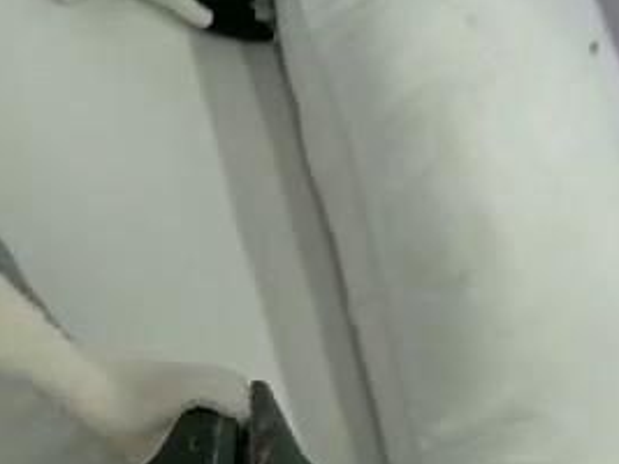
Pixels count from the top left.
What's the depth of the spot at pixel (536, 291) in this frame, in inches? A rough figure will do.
Around 22 inches.
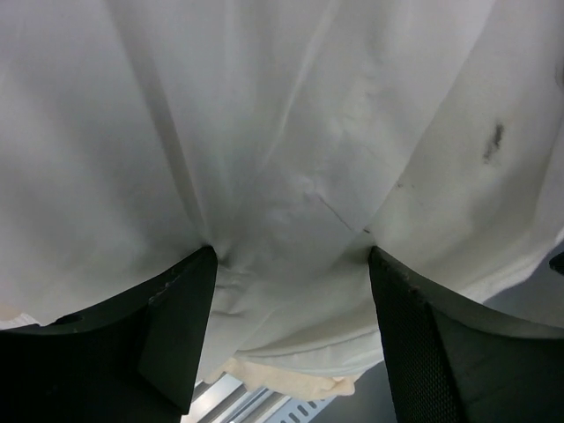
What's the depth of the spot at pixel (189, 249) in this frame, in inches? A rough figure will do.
Around 5 inches.
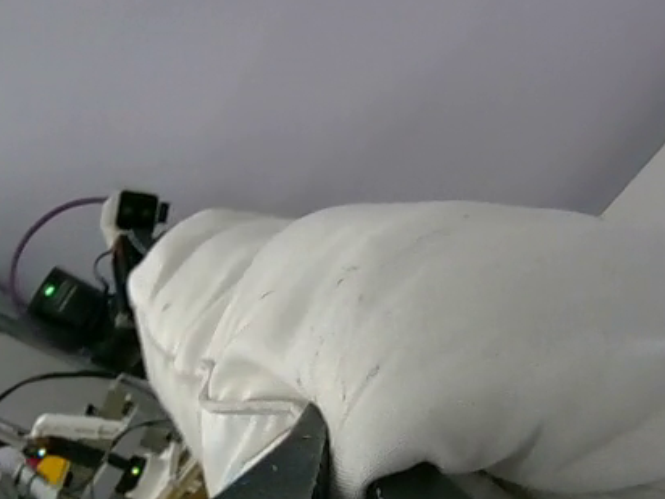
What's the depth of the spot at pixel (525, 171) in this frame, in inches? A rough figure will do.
Around 33 inches.
